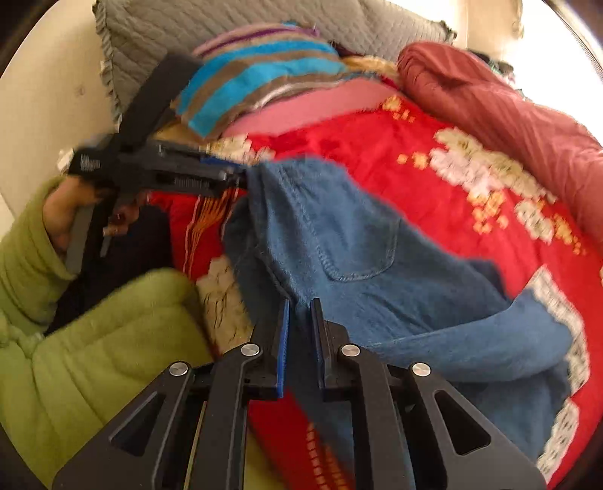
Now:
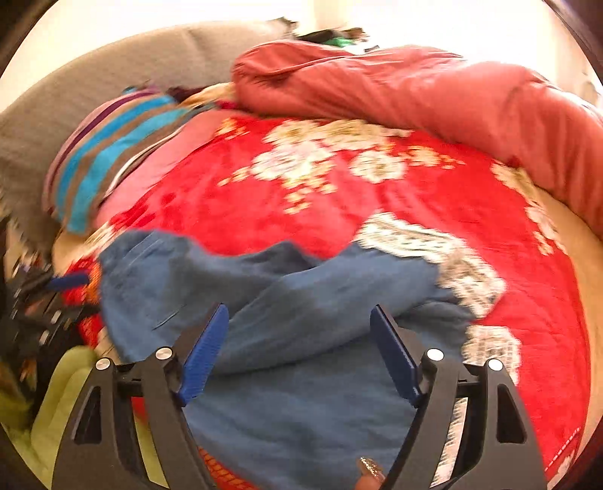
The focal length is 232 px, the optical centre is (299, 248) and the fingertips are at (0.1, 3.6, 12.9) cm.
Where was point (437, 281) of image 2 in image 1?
[566, 351]
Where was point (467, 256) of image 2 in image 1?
[582, 339]
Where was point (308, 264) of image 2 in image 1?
[503, 294]
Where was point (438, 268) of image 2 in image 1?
[572, 340]
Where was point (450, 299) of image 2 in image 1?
[565, 371]
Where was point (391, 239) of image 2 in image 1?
[550, 300]
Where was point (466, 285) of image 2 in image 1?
[574, 364]
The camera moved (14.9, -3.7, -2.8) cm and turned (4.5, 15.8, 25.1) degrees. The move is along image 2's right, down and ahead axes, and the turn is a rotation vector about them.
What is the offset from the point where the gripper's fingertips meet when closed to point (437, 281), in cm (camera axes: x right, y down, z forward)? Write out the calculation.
Same point in image 1: (566, 351)
Lens distortion: too large to triangulate
Estimated depth ≈ 20.1 cm
Right of the camera ≈ 13.8 cm
Down from the camera ≈ 3.3 cm
Offset = (right, down, depth) - fingertips = (13.8, 3.3, 20.1) - (0.1, 3.6, 12.9) = (13.7, -0.3, 7.2) cm
Between the fingers? no
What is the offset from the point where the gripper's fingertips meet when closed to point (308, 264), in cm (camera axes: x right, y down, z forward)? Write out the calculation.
Same point in image 1: (503, 294)
Lens distortion: too large to triangulate
Estimated depth ≈ 24.2 cm
Right of the camera = (x - centre x) × depth / focal length = (308 - 299) × 24.2 / 232 = 0.9 cm
Down from the camera = (y - centre y) × depth / focal length = (264 - 248) × 24.2 / 232 = 1.7 cm
Offset = (right, down, depth) - fingertips = (0.9, 1.7, 24.2) - (0.1, 3.6, 12.9) = (0.8, -1.9, 11.3) cm
Between the fingers? no
